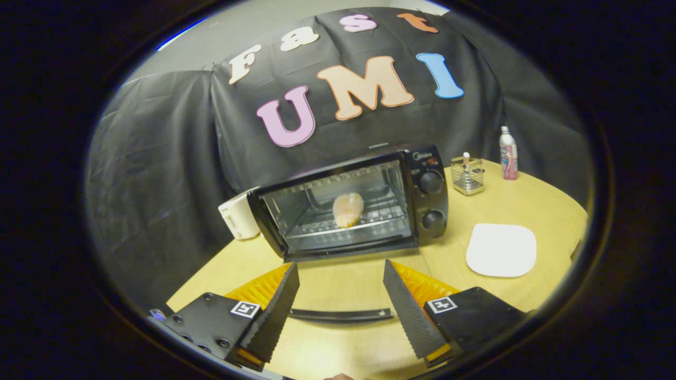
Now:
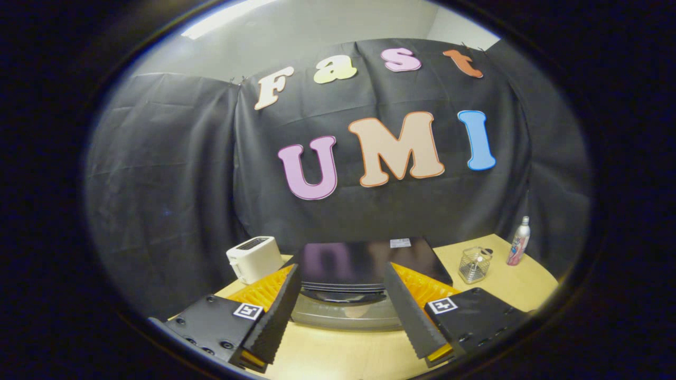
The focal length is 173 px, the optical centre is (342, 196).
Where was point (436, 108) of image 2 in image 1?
[395, 53]
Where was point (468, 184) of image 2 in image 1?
[441, 110]
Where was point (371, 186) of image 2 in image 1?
[346, 119]
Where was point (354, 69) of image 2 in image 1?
[316, 35]
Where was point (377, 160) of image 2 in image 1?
[348, 96]
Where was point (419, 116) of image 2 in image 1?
[380, 60]
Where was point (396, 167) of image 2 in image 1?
[367, 99]
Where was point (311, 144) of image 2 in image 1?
[286, 96]
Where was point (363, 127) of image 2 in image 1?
[330, 73]
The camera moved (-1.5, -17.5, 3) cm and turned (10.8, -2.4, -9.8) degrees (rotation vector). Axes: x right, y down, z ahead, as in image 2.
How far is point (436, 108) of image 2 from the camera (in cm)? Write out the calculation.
Match in image 1: (395, 53)
Lens distortion: too large to triangulate
Depth: about 55.9 cm
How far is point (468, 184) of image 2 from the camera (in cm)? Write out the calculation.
Match in image 1: (441, 110)
Lens distortion: too large to triangulate
Depth: about 58.1 cm
